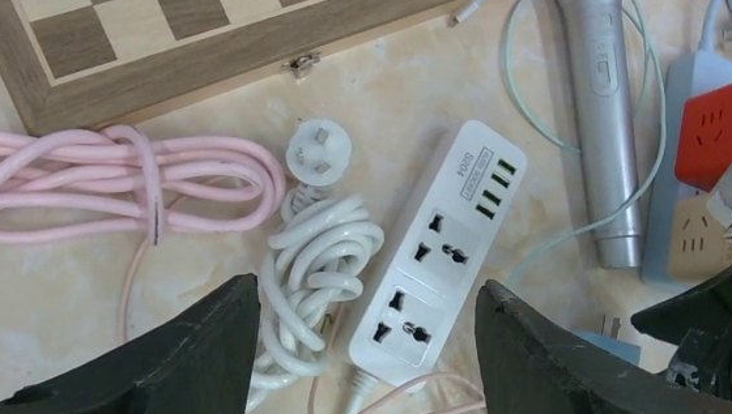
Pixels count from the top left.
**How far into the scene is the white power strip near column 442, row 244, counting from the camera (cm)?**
About 31.9 cm.

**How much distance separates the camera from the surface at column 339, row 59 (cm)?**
About 34.9 cm.

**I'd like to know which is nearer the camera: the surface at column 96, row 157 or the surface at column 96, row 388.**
The surface at column 96, row 388.

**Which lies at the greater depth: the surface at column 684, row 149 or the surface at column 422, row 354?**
The surface at column 684, row 149.

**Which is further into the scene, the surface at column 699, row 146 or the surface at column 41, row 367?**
The surface at column 699, row 146.

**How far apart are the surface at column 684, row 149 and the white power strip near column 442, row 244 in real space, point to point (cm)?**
About 19.0 cm.

